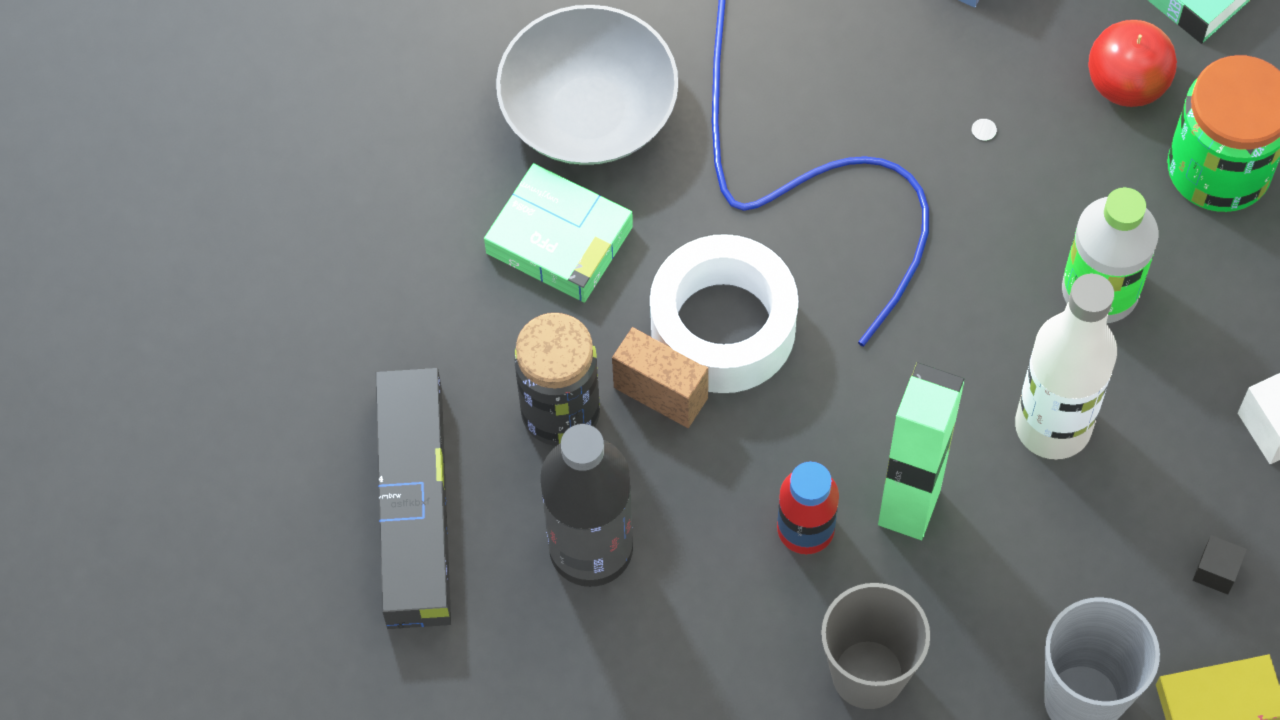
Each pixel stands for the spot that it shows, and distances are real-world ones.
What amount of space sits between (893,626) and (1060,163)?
44.0 centimetres

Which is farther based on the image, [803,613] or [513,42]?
[513,42]

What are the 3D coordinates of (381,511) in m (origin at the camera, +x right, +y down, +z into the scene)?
(-0.195, 0.114, 2.128)

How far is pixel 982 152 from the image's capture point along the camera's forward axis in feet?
7.53

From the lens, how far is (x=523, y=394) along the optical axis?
2.13 m

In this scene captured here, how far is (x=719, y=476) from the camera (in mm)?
2179

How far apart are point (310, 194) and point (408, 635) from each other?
1.276 ft

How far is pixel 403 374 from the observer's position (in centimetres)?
217.6

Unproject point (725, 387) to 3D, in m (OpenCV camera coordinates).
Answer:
(0.067, 0.021, 2.200)

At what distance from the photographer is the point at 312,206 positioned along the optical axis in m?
2.28

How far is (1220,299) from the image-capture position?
7.339ft

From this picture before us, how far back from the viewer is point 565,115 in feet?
7.58

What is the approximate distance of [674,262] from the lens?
7.231 ft

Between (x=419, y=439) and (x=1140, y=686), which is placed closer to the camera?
(x=1140, y=686)

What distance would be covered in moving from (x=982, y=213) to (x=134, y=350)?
68.6 centimetres

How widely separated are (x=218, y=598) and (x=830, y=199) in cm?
58.3

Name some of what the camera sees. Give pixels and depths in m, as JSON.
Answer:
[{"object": "bottle", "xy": [807, 509], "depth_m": 2.084}, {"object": "cup", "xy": [874, 643], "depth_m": 2.116}]

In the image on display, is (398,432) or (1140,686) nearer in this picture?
(1140,686)
